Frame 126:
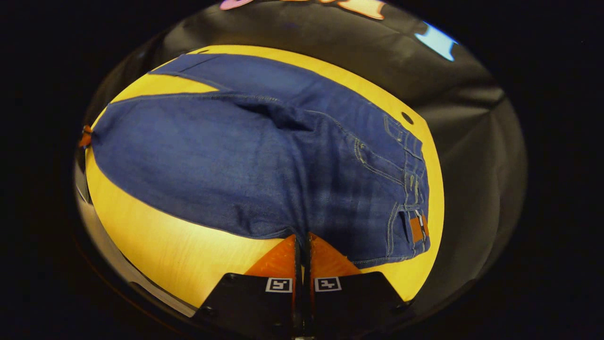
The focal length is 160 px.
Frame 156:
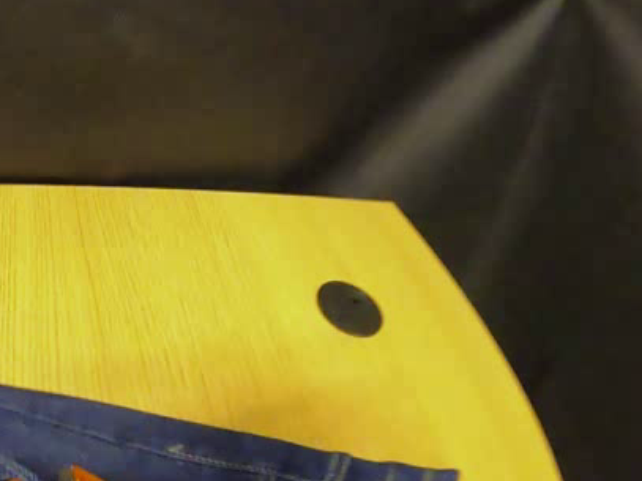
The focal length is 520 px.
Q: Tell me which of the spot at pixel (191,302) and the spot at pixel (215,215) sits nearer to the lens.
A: the spot at pixel (191,302)
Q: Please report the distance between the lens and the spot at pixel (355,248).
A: 18.4 inches
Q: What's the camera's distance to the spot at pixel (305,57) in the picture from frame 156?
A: 15.1 inches
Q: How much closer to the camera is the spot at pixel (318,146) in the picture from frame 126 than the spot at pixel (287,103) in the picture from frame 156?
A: 8.7 inches
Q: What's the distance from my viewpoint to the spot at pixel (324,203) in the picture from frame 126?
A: 6.4 inches
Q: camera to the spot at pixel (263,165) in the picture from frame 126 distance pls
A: 6.4 inches
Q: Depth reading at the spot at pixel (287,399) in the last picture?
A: 12.0 inches
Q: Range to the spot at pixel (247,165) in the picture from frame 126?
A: 6.2 inches
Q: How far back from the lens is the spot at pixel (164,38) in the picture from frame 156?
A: 12.1 inches
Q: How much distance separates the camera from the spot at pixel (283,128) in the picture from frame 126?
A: 7.5 inches
